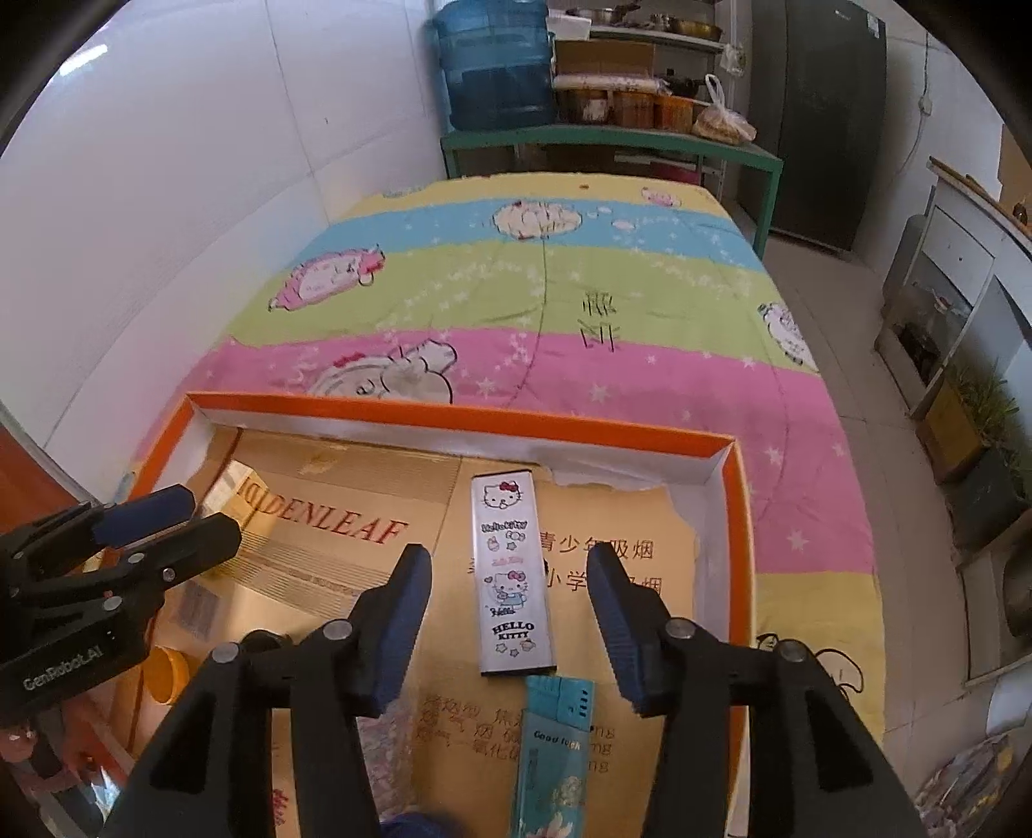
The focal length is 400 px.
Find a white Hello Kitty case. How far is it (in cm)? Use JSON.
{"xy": [513, 574], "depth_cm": 13.2}
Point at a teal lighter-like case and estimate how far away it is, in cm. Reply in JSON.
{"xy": [553, 748], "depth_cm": 9.7}
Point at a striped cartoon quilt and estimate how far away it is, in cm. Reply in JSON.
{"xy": [549, 291], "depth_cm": 25.5}
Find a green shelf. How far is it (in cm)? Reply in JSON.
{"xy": [613, 139], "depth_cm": 66.2}
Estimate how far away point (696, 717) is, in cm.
5.1
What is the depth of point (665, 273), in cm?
26.3
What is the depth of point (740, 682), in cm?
6.1
